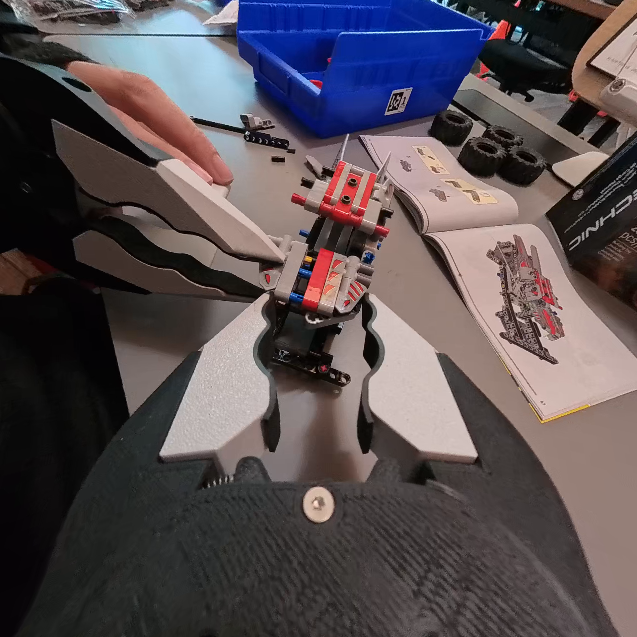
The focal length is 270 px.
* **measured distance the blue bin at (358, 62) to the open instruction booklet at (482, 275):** 270 millimetres
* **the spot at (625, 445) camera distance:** 192 millimetres
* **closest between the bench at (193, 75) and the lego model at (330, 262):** The lego model
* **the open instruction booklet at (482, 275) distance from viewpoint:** 253 millimetres
